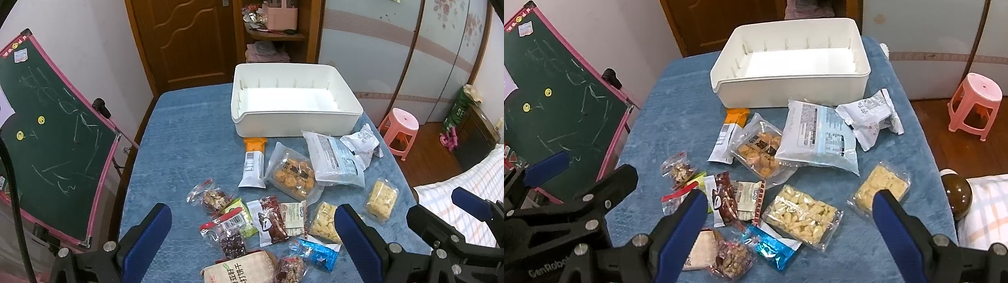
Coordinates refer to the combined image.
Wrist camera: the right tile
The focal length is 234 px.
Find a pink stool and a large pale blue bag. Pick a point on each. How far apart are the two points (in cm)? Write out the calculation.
Pink stool: at (976, 102), depth ≈ 94.4 cm
Large pale blue bag: at (817, 138), depth ≈ 35.9 cm
Difference in the image plane ≈ 96.1 cm
Depth difference = 94.4 - 35.9 = 58.5 cm
Distance = √(difference in the image plane² + depth difference²) = √(96.1² + 58.5²) = 112.5 cm
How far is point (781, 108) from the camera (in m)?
0.47
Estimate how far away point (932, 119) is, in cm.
123.2
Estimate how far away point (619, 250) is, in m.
0.06
